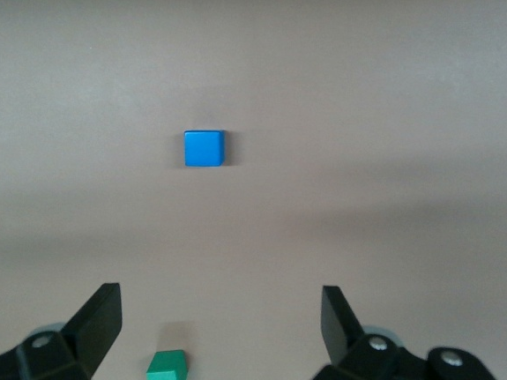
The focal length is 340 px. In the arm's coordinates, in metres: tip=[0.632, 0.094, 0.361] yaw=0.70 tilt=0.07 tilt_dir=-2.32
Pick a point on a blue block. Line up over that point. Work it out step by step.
Blue block: at (205, 145)
Going straight down, the gripper lands at: (255, 179)
Gap right in the image ≈ -0.066 m
Gap up in the image ≈ 0.054 m
Image right, in the arm's axes = (cos(yaw), sin(yaw)) = (cos(0.70), sin(0.70)) = (0.765, 0.644)
Image up, in the arm's axes = (-sin(yaw), cos(yaw)) = (-0.644, 0.765)
Move = gap right × image right + gap up × image up = -0.066 × (0.765, 0.644) + 0.054 × (-0.644, 0.765) = (-0.085, -0.001) m
Target = tip + move = (0.632, 0.094) + (-0.085, -0.001) = (0.547, 0.093) m
Distance to move = √((-0.085)² + (-0.001)²) = 0.085 m
Already lined up (within 0.02 m)? 0.085 ≥ 0.02, so no
